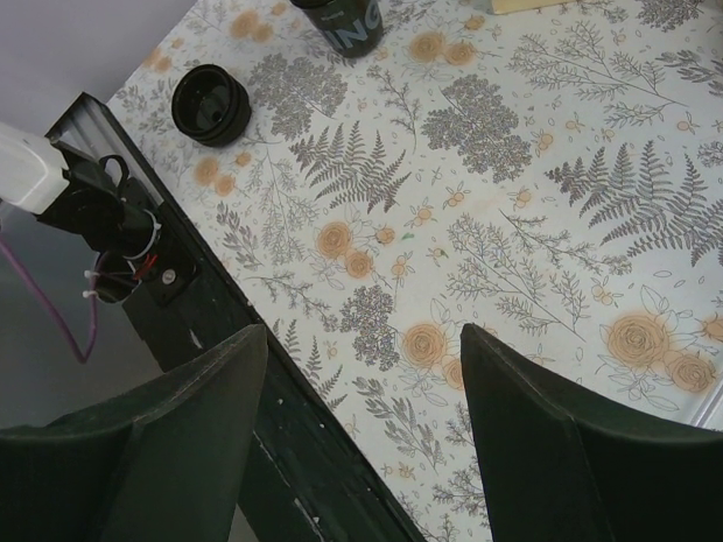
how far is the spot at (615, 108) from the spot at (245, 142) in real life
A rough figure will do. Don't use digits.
Forty-one centimetres.
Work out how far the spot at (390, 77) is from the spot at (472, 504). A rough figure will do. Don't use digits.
Forty-three centimetres.
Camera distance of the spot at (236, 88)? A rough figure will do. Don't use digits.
Fifty-four centimetres.
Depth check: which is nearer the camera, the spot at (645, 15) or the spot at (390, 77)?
The spot at (645, 15).
